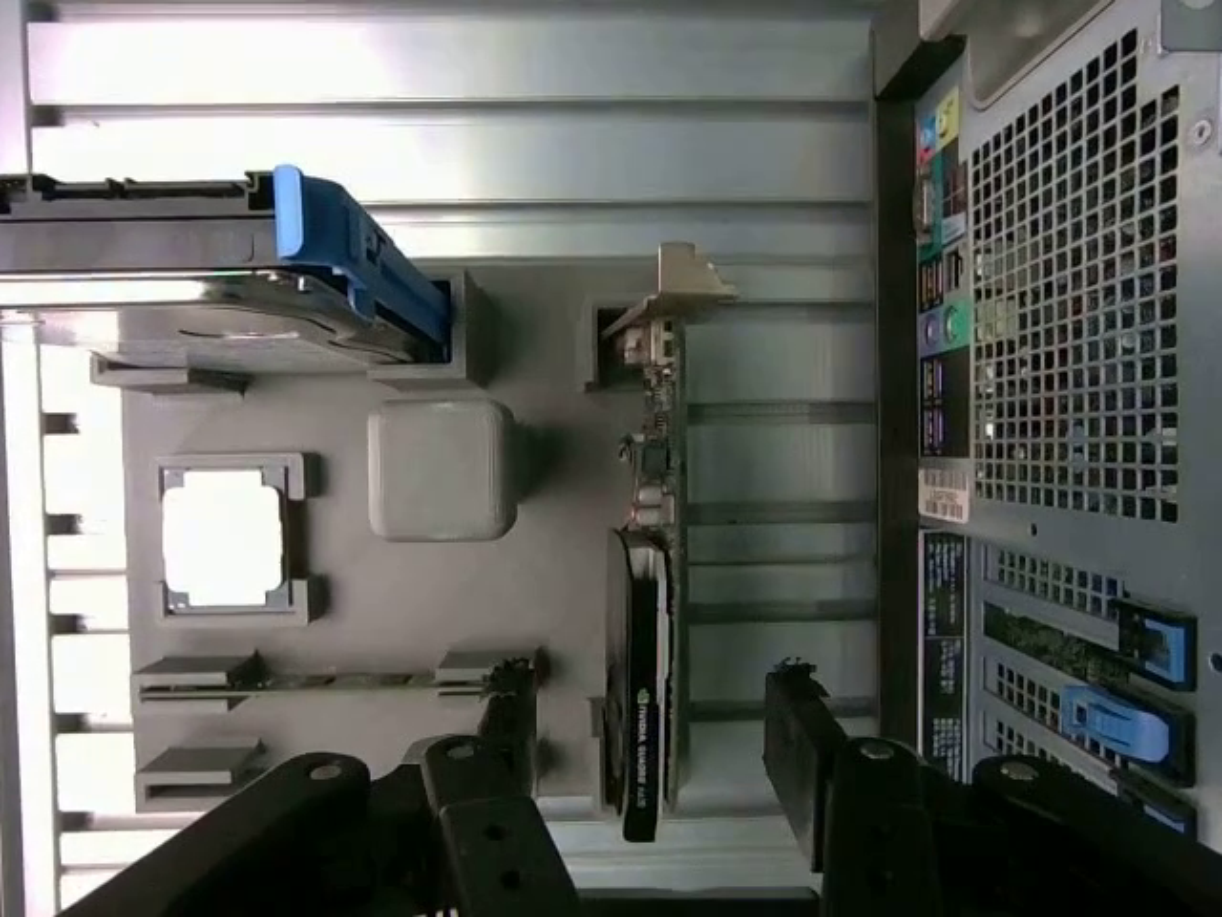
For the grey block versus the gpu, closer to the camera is the grey block.
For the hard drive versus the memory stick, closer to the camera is the hard drive.
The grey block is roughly 1in across.
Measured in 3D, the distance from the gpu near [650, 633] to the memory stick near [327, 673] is 6in.
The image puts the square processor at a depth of 11in.
